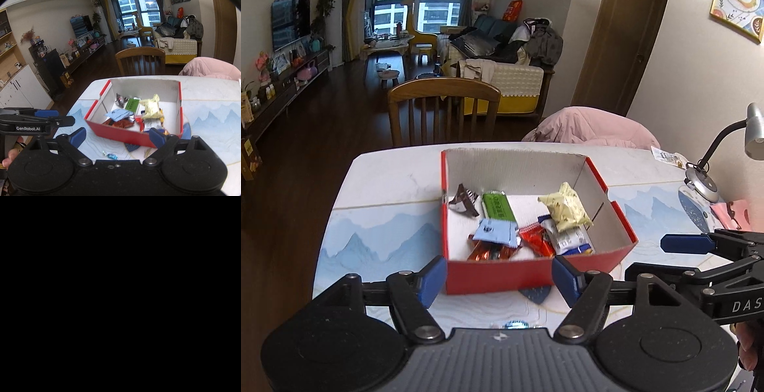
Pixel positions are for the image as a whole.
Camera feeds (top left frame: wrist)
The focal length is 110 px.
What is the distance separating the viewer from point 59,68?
213.8 cm

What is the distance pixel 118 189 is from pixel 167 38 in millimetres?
1982

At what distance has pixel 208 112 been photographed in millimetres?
344

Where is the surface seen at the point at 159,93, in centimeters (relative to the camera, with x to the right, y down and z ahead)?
(16.2, -3.7, 42.4)

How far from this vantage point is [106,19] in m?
3.742

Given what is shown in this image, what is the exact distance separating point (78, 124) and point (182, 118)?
16.22 inches

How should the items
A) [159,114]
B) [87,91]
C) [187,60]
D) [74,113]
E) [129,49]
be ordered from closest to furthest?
1. [159,114]
2. [74,113]
3. [87,91]
4. [129,49]
5. [187,60]

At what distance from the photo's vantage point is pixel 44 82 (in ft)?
6.472

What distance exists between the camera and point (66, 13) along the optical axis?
2292 mm

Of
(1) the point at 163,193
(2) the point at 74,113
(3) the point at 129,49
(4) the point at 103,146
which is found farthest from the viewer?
(3) the point at 129,49

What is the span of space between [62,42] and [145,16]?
11.418 ft

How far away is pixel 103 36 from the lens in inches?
156.56

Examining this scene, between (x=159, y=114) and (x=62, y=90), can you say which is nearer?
(x=159, y=114)

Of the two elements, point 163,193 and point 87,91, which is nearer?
point 163,193

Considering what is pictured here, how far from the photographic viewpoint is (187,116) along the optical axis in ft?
1.202

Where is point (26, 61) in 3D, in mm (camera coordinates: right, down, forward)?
(-1885, -841, 1604)

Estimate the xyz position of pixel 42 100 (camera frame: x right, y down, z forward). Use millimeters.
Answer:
(-1458, -38, 1789)

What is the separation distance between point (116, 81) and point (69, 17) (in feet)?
11.718

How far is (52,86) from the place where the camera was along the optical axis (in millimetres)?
2139

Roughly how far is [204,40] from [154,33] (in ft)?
4.076

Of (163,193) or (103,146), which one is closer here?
(163,193)

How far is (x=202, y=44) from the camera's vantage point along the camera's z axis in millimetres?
1377

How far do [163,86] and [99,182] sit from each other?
0.408 meters
